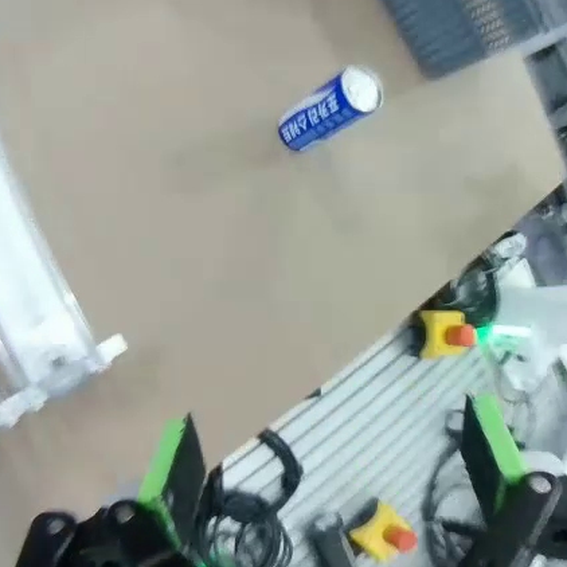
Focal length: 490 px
The width of the can is 4.9 cm.
The can appears at a camera distance of 46.9 cm.
